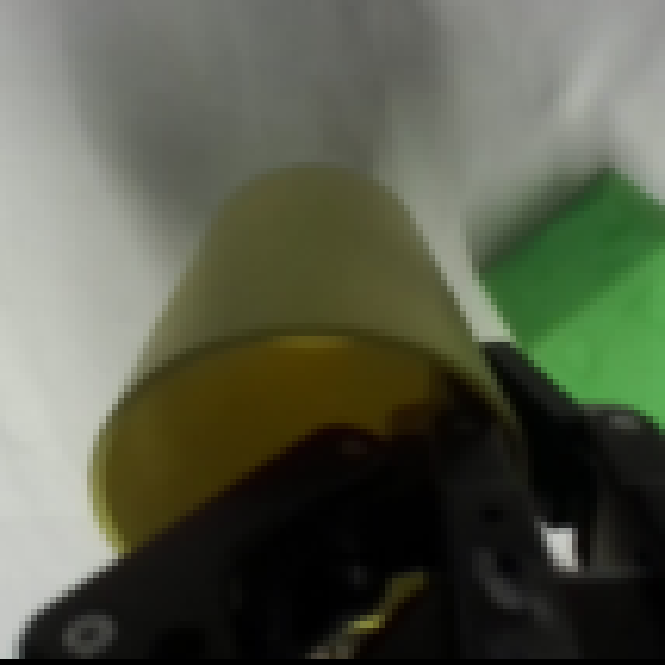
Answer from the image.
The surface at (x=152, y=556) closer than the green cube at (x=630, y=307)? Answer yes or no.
Yes
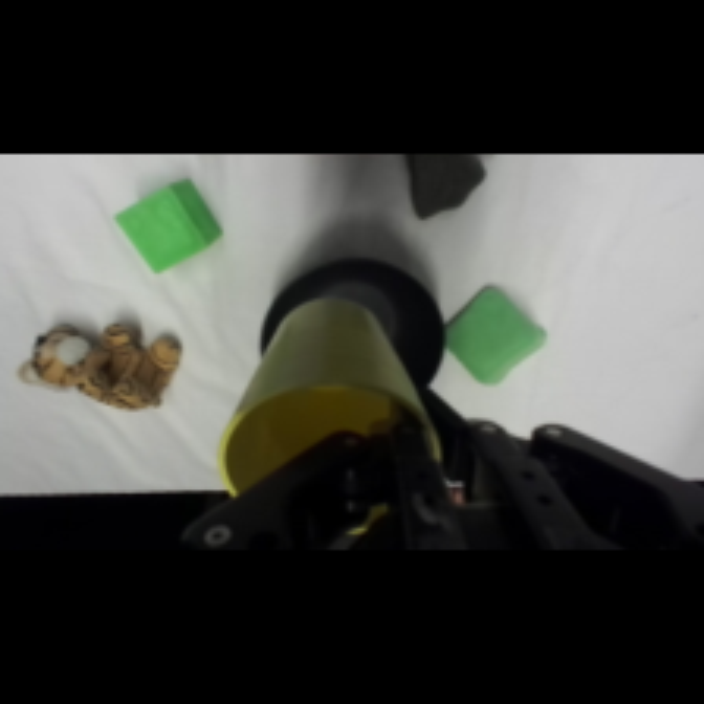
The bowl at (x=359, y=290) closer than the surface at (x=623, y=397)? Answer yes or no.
Yes
